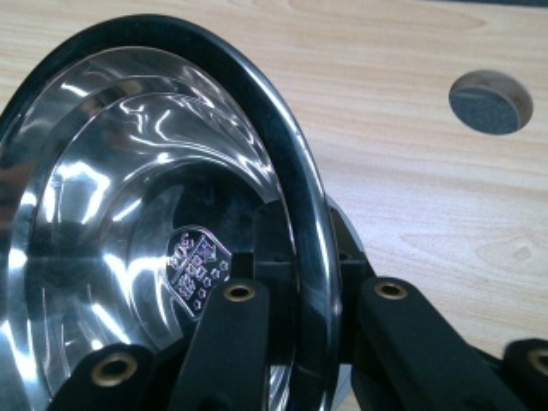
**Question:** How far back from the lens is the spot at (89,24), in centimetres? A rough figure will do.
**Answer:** The depth is 29 centimetres.

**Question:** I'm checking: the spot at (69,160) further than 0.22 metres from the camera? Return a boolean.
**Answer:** False

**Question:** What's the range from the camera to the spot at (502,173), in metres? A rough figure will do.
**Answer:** Close to 0.22 metres.

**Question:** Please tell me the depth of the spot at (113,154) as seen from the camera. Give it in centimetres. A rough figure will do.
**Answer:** Close to 16 centimetres.

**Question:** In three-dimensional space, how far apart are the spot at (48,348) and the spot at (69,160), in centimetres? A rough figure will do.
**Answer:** The distance is about 8 centimetres.

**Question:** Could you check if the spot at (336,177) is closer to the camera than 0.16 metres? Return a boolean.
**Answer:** False

